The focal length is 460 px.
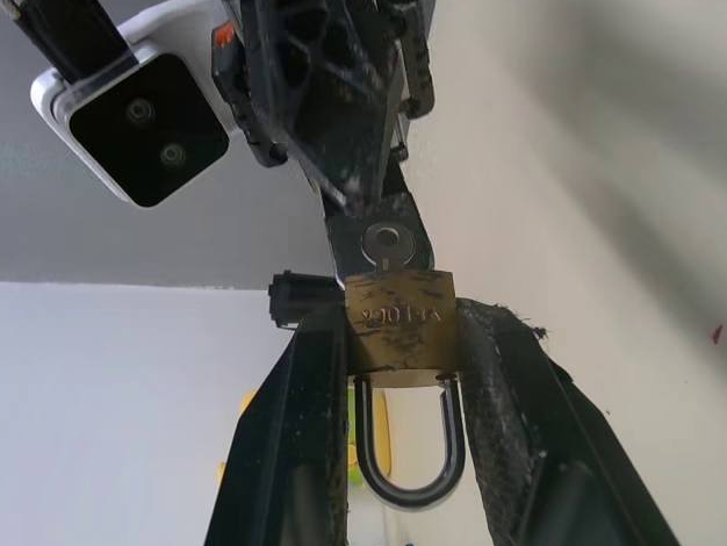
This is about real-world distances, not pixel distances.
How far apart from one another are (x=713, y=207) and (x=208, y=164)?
185mm

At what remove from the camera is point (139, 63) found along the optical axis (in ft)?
0.492

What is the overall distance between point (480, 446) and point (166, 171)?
0.146 meters

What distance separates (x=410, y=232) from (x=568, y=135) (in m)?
0.180

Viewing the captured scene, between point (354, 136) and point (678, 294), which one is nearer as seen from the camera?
point (354, 136)

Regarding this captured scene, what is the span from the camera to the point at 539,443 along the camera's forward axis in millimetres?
60

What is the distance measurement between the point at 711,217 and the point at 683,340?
0.046 meters

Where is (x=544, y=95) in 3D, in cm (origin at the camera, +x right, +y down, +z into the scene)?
(11.1, -11.0, 28.0)

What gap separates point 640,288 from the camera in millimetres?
194

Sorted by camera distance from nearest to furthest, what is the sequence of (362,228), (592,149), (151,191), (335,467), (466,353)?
(335,467) < (466,353) < (362,228) < (151,191) < (592,149)

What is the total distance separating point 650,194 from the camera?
0.622ft

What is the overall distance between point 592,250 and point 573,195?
0.118 feet

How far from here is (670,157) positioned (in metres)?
0.180

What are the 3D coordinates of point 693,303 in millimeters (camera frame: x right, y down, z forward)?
(122, 11, 166)

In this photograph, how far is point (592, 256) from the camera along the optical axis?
22.7 cm

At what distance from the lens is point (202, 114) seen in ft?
0.550

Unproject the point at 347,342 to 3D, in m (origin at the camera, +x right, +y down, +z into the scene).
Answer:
(-0.003, 0.013, 0.090)

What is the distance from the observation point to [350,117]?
77 mm

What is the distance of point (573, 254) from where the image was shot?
9.61 inches

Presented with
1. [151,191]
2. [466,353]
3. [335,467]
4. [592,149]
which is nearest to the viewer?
[335,467]

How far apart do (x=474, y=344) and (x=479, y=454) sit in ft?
0.064

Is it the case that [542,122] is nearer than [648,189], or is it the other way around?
[648,189]

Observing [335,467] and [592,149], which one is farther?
[592,149]
